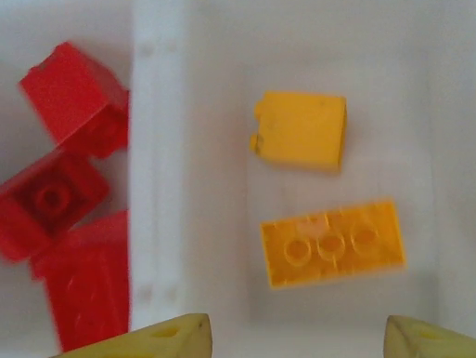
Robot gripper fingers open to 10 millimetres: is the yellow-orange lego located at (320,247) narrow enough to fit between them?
Nope
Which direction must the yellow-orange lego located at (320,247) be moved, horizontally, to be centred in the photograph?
Left
